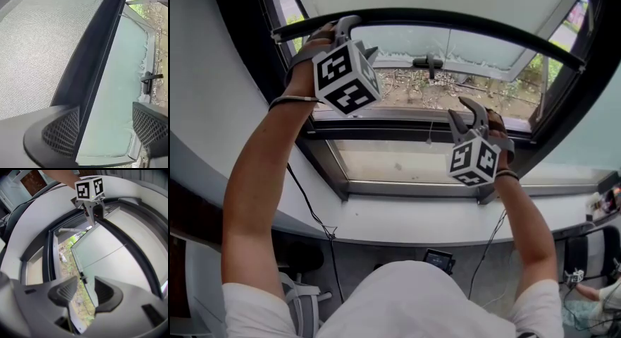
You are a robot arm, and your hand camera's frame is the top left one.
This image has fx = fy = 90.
Prompt: Roughly how far is the bar at (102, 30) from the spot at (152, 137) in the actual scene? [mm]
Response: 155 mm

Prompt: Which lies at a shorter distance from the camera: the spot at (147, 64) or the bar at (102, 30)?
Response: the bar at (102, 30)

Prompt: The spot at (143, 88) — depth? [mm]
Response: 433 mm

Prompt: The spot at (152, 137) closer than the spot at (73, 49)?
Response: yes

Prompt: Which is farther out, the spot at (124, 96) or the spot at (78, 122)?
Response: the spot at (124, 96)

Prompt: How much distance lies between the spot at (49, 84) and the spot at (73, 49), point to point? [mm]
Response: 149 mm

Prompt: distance camera the spot at (49, 84)
[mm]
Response: 320 mm

Prompt: Between the spot at (143, 88) and the spot at (124, 96), how far is it? [mm]
Response: 121 mm

